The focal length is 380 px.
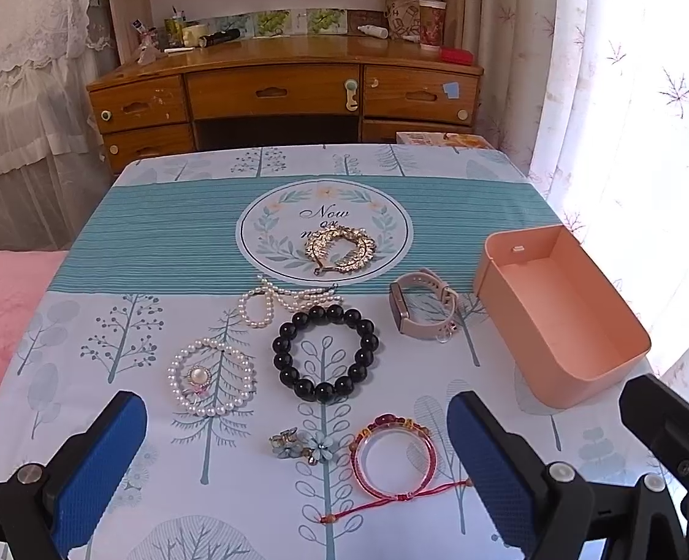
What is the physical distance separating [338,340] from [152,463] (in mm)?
182

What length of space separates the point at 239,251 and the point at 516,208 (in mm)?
374

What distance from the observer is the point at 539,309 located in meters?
0.35

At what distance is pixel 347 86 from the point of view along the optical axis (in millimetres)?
947

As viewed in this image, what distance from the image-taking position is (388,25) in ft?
3.99

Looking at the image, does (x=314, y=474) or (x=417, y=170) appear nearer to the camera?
(x=314, y=474)

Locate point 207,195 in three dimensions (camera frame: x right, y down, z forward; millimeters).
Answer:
(-185, -116, 481)

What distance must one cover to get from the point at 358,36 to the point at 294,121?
22.23 inches

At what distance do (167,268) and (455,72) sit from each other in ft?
3.06

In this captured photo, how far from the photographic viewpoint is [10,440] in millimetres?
210

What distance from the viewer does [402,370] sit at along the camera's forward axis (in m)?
0.30

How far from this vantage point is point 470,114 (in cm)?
99.7

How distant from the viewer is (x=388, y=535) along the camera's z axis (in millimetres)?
205

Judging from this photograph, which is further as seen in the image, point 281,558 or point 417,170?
point 417,170

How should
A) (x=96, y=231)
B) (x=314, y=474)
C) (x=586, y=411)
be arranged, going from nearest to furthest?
(x=314, y=474), (x=586, y=411), (x=96, y=231)

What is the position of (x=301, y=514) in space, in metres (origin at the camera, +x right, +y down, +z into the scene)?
(-0.024, 0.155, 0.213)

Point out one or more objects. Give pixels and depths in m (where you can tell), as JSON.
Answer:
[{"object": "pearl strand", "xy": [275, 301]}, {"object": "tree-print tablecloth", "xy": [217, 559], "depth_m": 0.184}, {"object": "floral curtain", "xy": [677, 111]}, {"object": "pink watch", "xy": [422, 304], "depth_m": 0.354}, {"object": "red cord bracelet", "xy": [392, 457]}, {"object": "pearl bracelet", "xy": [211, 381]}]

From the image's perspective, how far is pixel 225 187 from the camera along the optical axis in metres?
0.50
